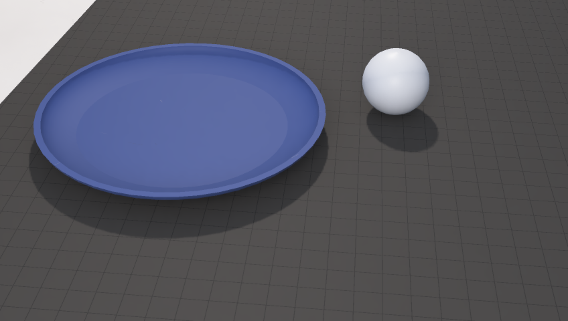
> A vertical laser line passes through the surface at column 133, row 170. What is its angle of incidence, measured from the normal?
0 deg.
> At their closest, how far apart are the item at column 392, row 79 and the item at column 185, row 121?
2.5 centimetres.
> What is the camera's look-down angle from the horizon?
35 deg.
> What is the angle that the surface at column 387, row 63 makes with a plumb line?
56 deg.
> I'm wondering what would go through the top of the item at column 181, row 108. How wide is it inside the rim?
15.9 centimetres.
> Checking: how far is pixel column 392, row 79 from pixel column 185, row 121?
12.3 centimetres.
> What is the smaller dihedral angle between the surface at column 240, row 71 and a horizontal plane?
21 deg.
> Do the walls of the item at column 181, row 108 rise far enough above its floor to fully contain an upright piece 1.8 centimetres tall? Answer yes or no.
No.
